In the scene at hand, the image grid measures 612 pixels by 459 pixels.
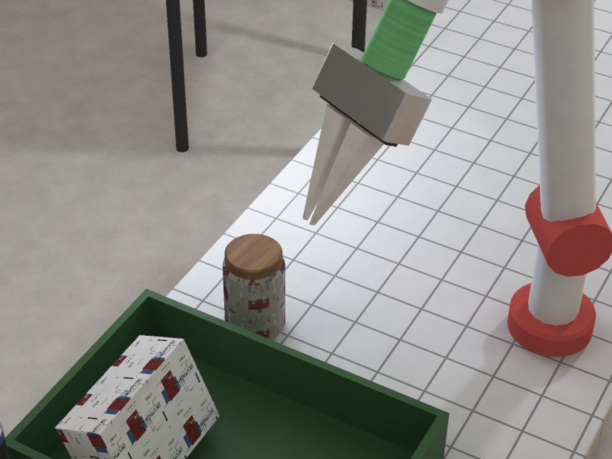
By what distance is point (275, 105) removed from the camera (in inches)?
117.28

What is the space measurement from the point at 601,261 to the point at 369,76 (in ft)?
1.135

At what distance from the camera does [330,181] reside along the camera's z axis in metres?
1.331

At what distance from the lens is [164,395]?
4.321 ft

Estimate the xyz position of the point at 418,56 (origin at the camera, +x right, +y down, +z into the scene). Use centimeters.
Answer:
(17.4, -26.7, 197.7)

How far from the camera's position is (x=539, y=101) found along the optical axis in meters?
1.298

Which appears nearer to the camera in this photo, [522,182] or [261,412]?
[261,412]

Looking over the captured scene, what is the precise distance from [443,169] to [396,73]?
49.4 cm

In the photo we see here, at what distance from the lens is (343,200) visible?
1.712 m

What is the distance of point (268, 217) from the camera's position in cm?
168.3

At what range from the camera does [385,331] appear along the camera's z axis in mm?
1527

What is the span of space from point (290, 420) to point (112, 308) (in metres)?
1.108

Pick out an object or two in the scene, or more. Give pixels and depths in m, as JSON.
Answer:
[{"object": "box", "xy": [142, 406], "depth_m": 1.291}]

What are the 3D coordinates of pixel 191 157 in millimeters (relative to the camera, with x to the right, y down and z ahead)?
(-252, -159, 2827)

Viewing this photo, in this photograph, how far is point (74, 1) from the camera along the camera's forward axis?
130.57 inches

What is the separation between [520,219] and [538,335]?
247 millimetres

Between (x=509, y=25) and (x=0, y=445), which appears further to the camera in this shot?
(x=509, y=25)

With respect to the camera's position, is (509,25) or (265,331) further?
(509,25)
